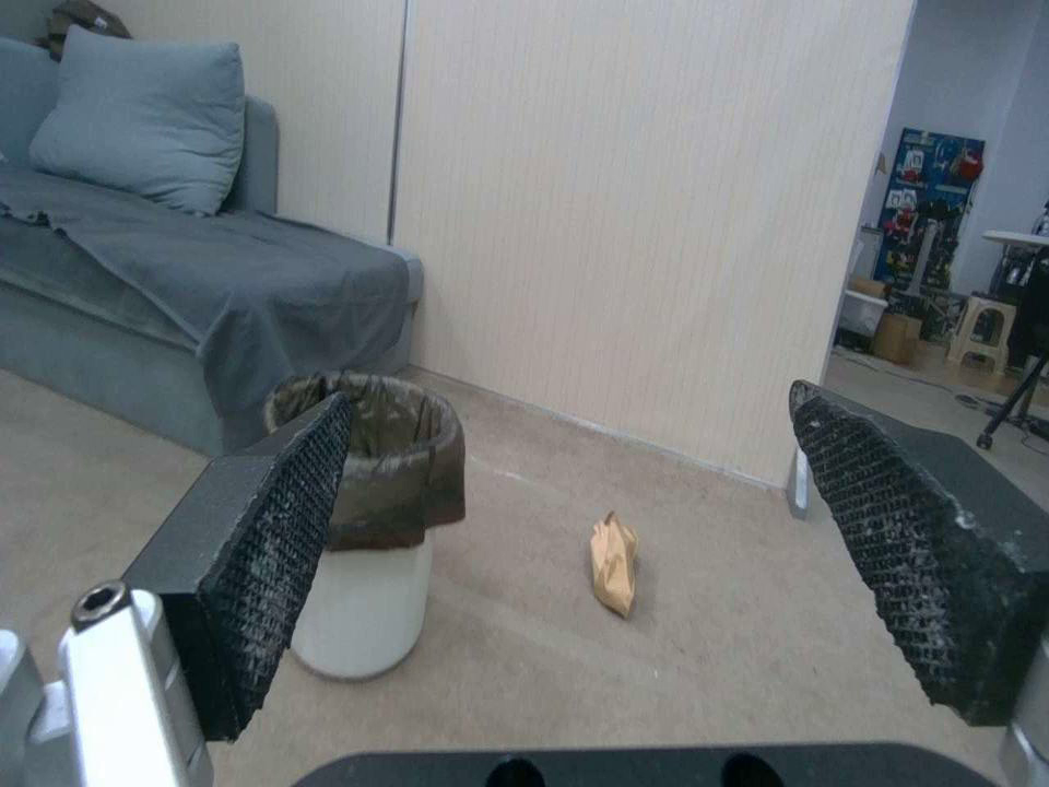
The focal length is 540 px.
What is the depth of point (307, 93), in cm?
165.0
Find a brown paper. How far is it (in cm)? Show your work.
Pixel: (613, 542)
Edge pixels: (592, 562), (632, 565)
Apparent size = sqrt((632 - 592)**2 + (565 - 562)**2) = 40 px
Actual size ~ 7.2 cm
Distance from the camera = focal length * actual size / apparent size = 540 * 7.2 / 40 = 97.2 cm
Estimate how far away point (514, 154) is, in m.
1.474
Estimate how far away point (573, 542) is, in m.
1.046
